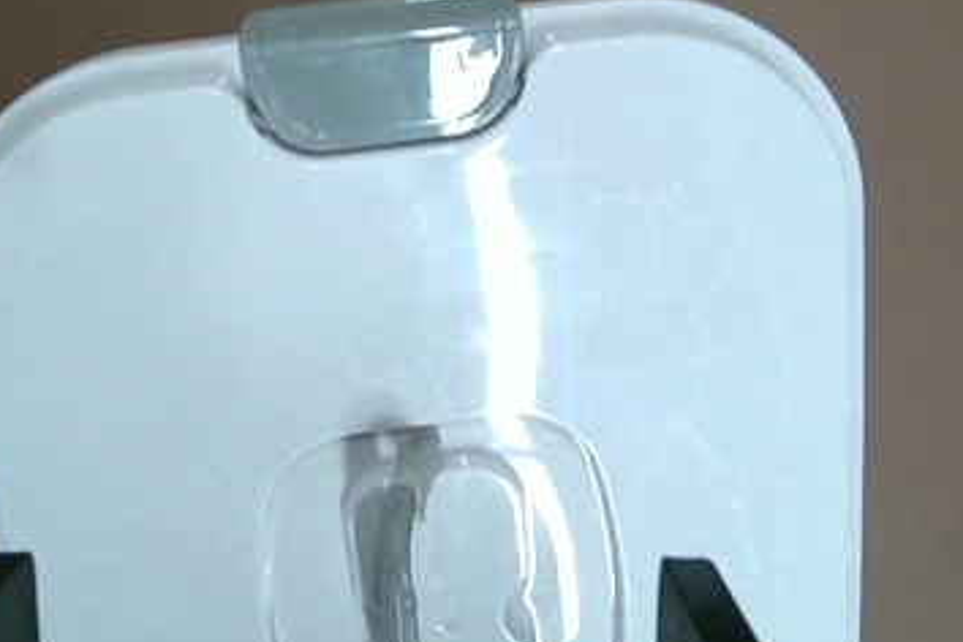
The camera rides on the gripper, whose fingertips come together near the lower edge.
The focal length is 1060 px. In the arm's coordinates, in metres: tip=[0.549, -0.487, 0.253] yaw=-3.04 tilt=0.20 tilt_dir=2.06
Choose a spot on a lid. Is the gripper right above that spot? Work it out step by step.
Lid: pixel (346, 436)
Spot straight below the gripper: (341, 350)
Gap right in the picture ≈ 0.000 m
Gap up in the picture ≈ -0.025 m
Picture right, in the arm's axes = (cos(yaw), sin(yaw)) = (cos(-3.04), sin(-3.04)) = (-0.995, -0.101)
Picture up, in the arm's axes = (-sin(yaw), cos(yaw)) = (0.101, -0.995)
Move = gap right · picture right + gap up · picture up = 0.000 · (-0.995, -0.101) + (-0.025) · (0.101, -0.995) = (-0.003, 0.025) m
Target = tip + move = (0.549, -0.487) + (-0.003, 0.025) = (0.546, -0.462) m
Length of the move = √((-0.003)² + 0.025²) = 0.025 m
Lined up (within 0.02 m)? 0.025 ≥ 0.02, so no
